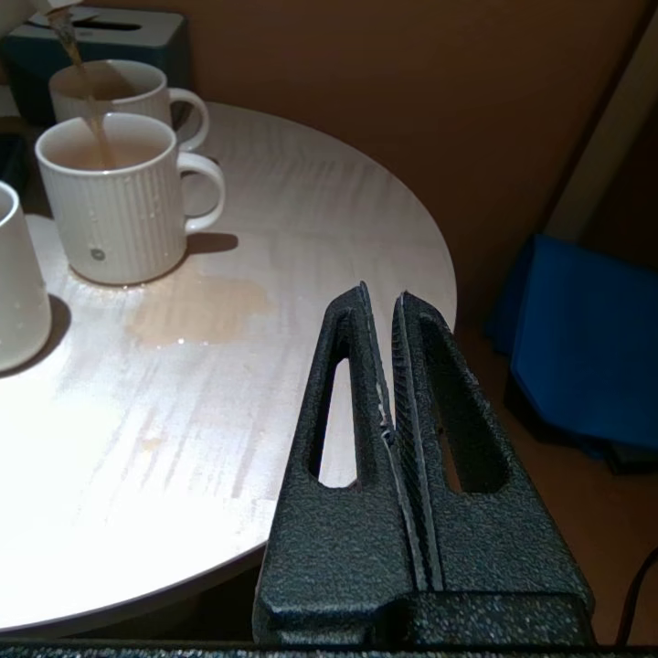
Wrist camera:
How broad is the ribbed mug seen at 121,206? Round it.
5 inches.

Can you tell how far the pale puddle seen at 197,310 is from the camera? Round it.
16 inches.

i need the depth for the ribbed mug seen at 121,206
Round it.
15 inches.

